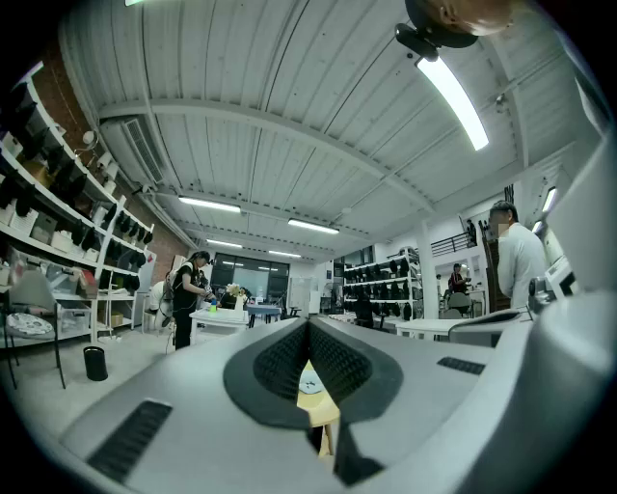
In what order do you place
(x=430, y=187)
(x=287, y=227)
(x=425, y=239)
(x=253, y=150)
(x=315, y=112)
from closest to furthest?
(x=315, y=112) → (x=253, y=150) → (x=430, y=187) → (x=425, y=239) → (x=287, y=227)

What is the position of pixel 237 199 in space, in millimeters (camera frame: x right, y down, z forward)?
(-1471, -1042, 2873)

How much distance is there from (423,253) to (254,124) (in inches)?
143.33

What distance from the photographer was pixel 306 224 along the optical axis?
3056 millimetres

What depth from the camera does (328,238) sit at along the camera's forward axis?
4731 mm

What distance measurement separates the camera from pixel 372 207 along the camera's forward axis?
9.673 ft

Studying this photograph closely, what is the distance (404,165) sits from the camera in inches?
68.41

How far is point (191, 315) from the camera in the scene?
114.6 cm

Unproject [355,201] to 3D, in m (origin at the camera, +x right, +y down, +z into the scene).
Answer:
(0.985, -0.944, 2.790)

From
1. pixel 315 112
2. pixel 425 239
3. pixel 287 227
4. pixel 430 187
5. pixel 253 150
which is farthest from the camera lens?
pixel 287 227

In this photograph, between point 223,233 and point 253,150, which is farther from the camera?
point 223,233

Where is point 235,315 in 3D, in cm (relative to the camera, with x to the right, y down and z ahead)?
(-77.5, 73.8, 142.9)

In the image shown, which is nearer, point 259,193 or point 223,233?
point 259,193

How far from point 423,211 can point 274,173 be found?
3219 millimetres

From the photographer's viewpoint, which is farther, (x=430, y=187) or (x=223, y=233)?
(x=223, y=233)

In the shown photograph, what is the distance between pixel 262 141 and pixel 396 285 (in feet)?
10.902

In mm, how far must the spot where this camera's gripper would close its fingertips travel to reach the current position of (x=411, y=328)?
1854

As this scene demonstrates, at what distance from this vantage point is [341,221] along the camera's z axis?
11.907 feet

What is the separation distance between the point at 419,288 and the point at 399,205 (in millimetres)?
1775

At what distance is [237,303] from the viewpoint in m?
1.458

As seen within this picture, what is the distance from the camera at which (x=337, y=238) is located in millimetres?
4671

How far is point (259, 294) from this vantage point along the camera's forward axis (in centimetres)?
487.7

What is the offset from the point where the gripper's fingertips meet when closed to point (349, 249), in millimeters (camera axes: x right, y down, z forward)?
(1567, 5, 5104)

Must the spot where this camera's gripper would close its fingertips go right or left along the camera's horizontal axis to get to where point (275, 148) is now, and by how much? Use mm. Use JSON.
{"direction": "left", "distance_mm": 436}

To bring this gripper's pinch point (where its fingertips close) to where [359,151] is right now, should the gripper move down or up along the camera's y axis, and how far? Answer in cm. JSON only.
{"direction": "up", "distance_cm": 134.3}

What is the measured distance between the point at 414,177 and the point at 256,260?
508.7 centimetres

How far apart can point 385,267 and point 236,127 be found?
12.142 ft
